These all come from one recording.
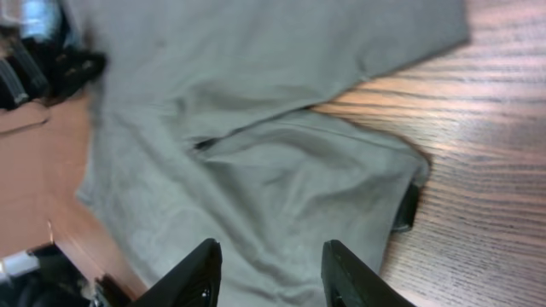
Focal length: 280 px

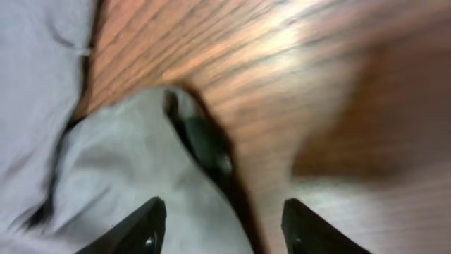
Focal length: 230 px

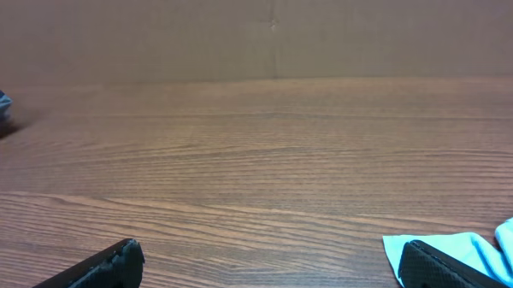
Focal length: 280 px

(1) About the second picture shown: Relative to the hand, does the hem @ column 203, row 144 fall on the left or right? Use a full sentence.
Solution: Compared with the jaws, the hem @ column 203, row 144 is off to the left.
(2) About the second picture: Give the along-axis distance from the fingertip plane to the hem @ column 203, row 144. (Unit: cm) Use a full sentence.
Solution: Along the gripper's pointing direction, the hem @ column 203, row 144 lies ahead of the fingertips by 3.4 cm.
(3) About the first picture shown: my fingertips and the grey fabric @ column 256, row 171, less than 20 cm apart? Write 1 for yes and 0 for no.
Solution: 1
